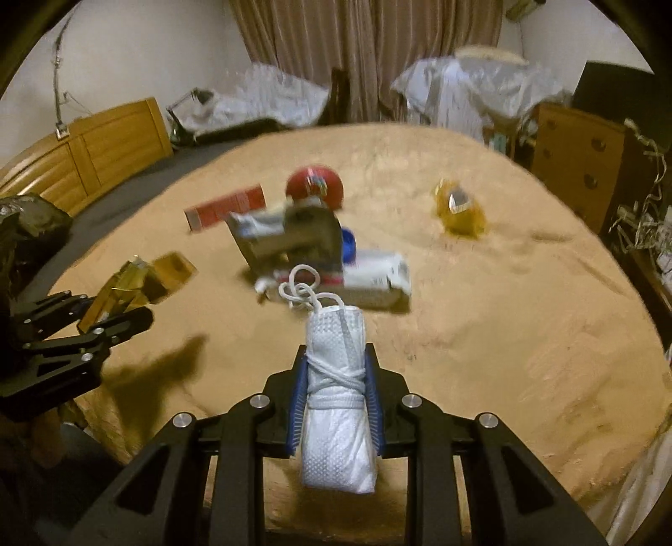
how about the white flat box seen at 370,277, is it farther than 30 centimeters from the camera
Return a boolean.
False
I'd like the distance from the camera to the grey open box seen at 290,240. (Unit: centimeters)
~20.5 centimeters
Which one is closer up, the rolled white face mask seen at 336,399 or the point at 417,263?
The rolled white face mask seen at 336,399
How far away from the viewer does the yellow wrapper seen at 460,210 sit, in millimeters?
~266 millimeters
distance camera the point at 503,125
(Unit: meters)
~1.302 meters
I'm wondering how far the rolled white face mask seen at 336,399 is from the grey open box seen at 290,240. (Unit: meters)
~0.140 meters
